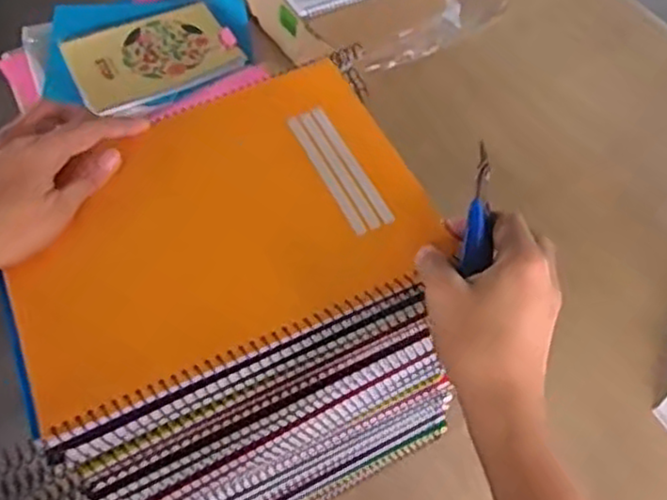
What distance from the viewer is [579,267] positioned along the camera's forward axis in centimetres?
80.9

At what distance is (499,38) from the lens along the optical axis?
100.2cm

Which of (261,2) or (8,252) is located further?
(261,2)

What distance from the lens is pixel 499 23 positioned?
1.013m

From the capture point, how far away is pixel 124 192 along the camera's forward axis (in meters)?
0.455

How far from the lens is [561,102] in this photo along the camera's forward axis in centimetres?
94.3

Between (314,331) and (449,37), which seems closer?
(314,331)

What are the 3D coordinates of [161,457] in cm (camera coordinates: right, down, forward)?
(-9.9, 12.0, 41.5)

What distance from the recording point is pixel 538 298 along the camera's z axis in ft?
1.148

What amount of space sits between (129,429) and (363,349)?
0.464 feet

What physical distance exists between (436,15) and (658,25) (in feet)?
1.015

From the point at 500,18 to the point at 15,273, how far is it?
0.807 m

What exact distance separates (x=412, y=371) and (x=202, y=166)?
0.660 feet

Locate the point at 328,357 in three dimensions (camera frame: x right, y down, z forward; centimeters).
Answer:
(-0.3, 6.4, 42.2)

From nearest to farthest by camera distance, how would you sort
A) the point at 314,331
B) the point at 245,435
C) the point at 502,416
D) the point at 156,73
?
1. the point at 502,416
2. the point at 314,331
3. the point at 245,435
4. the point at 156,73

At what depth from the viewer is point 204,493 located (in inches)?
19.69

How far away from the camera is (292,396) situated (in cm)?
43.4

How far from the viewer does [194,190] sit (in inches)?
18.16

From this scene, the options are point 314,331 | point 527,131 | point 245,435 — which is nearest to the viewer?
point 314,331

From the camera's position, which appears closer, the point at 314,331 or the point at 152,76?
the point at 314,331

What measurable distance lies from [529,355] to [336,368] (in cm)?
14.0

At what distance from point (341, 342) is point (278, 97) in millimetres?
187

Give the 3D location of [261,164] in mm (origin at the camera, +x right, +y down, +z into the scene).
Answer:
(-48, -57, 473)
